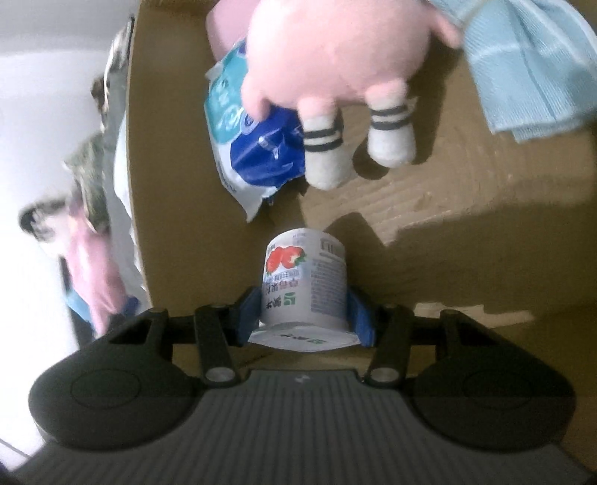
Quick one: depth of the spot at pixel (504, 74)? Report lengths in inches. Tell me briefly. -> From where the picture was taken, the spot at pixel (504, 74) is about 3.2 in away.
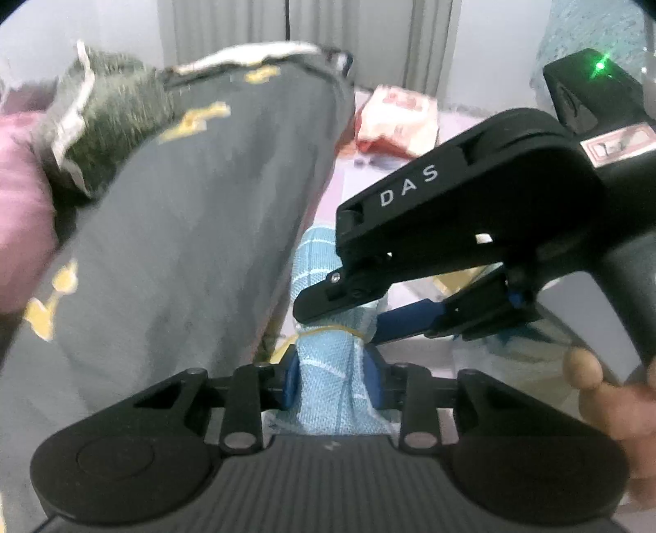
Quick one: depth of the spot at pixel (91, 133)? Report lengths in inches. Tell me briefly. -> From where the picture was taken, the spot at pixel (91, 133) is about 8.4 in away.
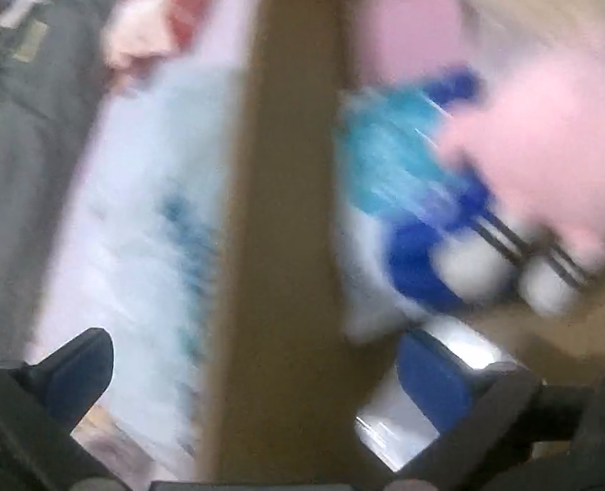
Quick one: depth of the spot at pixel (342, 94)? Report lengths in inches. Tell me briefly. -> From where the picture was taken, the spot at pixel (342, 94) is about 12.7 in away.
